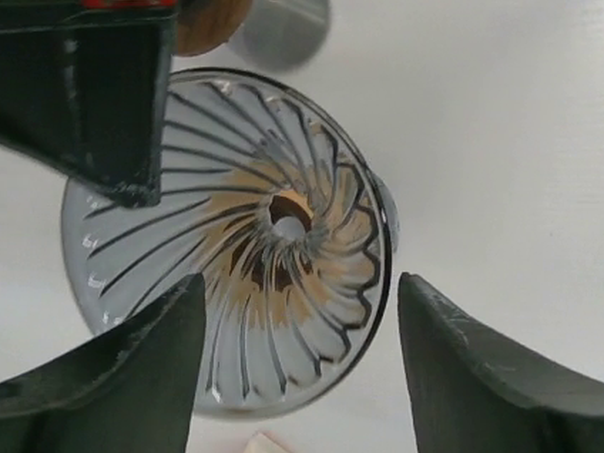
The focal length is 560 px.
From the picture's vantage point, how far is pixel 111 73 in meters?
0.153

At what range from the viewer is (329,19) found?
438 millimetres

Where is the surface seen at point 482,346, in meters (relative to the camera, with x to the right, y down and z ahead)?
(0.030, 0.020, 0.094)

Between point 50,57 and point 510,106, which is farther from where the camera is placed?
point 510,106

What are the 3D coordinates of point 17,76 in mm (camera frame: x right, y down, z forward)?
(-74, -39, 144)

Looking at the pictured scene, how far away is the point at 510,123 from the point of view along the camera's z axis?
0.391 m

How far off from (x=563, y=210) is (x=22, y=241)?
1.775 ft

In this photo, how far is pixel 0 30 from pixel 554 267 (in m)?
0.370

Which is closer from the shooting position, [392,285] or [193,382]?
[193,382]

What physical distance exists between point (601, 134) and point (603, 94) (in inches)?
1.04

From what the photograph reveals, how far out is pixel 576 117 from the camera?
1.225 feet

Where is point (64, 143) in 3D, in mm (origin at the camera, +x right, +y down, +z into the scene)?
(-70, -25, 164)

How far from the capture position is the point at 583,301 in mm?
383

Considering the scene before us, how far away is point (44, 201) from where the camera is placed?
0.592m

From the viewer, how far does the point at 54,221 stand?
58.9 cm

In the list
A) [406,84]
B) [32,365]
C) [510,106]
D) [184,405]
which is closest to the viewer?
[184,405]

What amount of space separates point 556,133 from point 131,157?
1.013ft

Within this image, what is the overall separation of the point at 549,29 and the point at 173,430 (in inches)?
14.62

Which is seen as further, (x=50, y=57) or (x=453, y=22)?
(x=453, y=22)

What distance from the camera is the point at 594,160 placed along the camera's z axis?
14.62 inches

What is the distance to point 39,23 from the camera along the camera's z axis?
11.7 centimetres

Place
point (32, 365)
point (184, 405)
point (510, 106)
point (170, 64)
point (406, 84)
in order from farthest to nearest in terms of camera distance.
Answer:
point (32, 365) → point (406, 84) → point (510, 106) → point (170, 64) → point (184, 405)

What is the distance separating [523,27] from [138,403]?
1.251 feet
